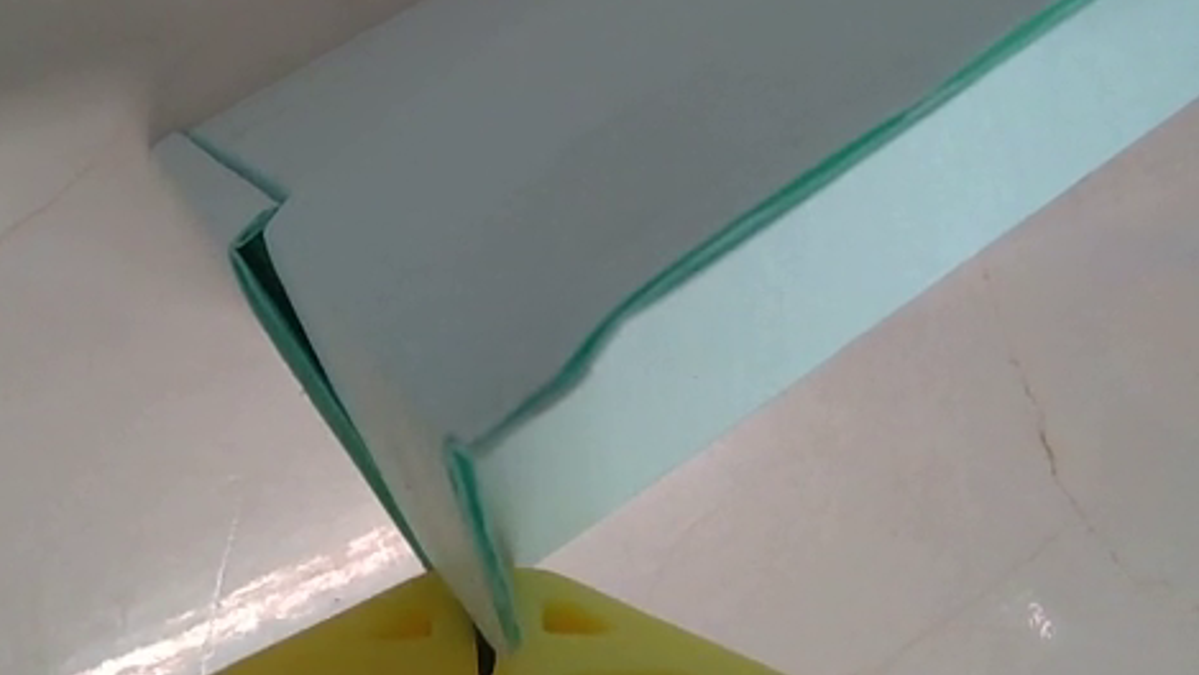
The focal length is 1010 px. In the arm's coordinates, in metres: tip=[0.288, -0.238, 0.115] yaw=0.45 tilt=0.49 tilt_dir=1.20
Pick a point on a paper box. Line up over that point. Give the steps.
Paper box: at (755, 149)
Where the gripper would land: (297, 379)
Offset right in the image: about 0.012 m
Offset up in the image: about 0.044 m
Image right, in the arm's axes = (cos(yaw), sin(yaw)) = (cos(0.45), sin(0.45)) = (0.900, 0.435)
Image up, in the arm's axes = (-sin(yaw), cos(yaw)) = (-0.435, 0.900)
Move = offset right * image right + offset up * image up = 0.012 * (0.900, 0.435) + 0.044 * (-0.435, 0.900) = (-0.008, 0.045) m
New position = tip + move = (0.288, -0.238) + (-0.008, 0.045) = (0.280, -0.193) m
Distance to move = sqrt((-0.008)^2 + 0.045^2) = 0.046 m
Lined up already (within 0.02 m)? 0.046 >= 0.02, so no
